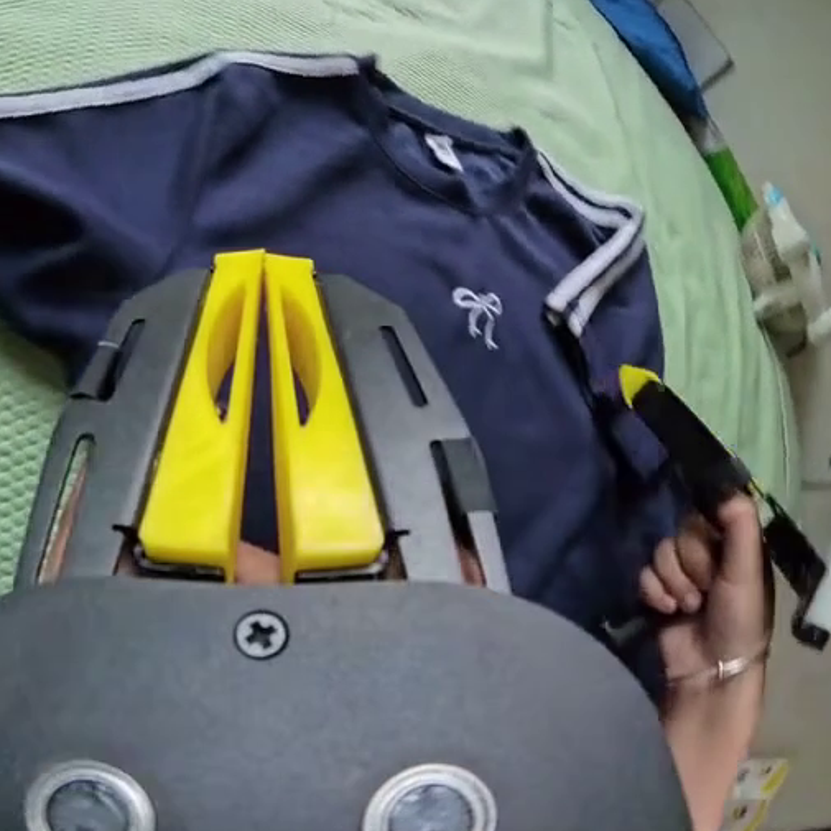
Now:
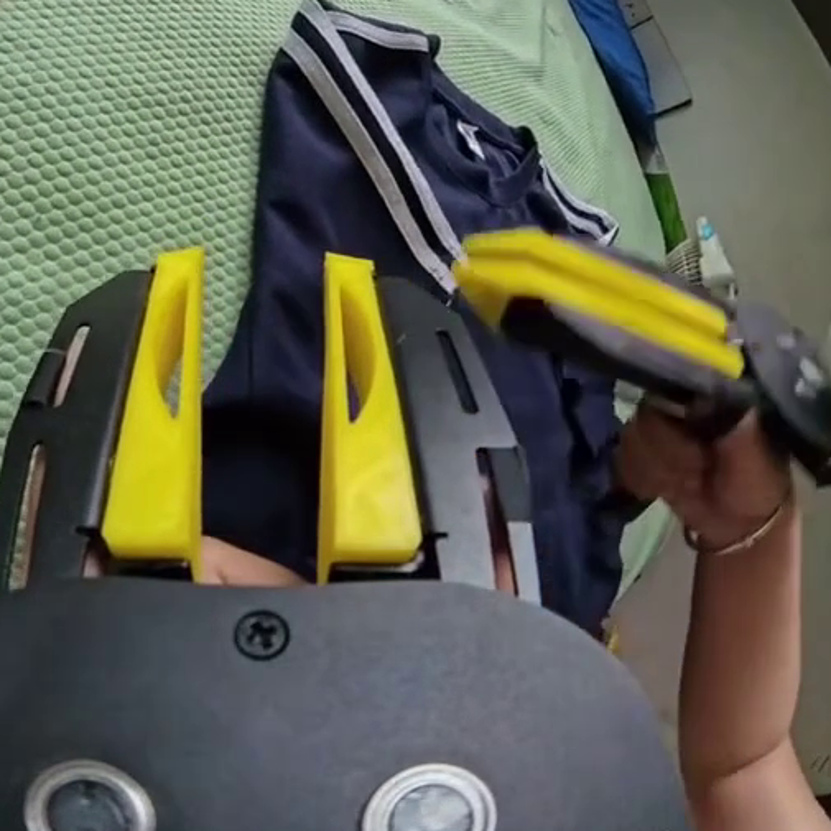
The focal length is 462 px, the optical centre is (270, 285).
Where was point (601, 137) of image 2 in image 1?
[635, 123]
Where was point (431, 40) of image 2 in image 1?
[363, 60]
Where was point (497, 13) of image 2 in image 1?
[487, 20]
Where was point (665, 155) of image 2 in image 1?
[720, 127]
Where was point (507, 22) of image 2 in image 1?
[501, 26]
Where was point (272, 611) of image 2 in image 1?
on the gripper
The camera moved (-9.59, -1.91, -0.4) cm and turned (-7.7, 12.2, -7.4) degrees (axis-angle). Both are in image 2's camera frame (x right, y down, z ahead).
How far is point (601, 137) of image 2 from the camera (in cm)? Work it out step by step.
In image 1: (635, 123)
Lens distortion: too large to triangulate
Depth by eye: about 70.0 cm
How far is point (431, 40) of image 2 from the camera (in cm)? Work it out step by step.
In image 1: (363, 60)
Lens distortion: too large to triangulate
Depth by eye: about 31.7 cm
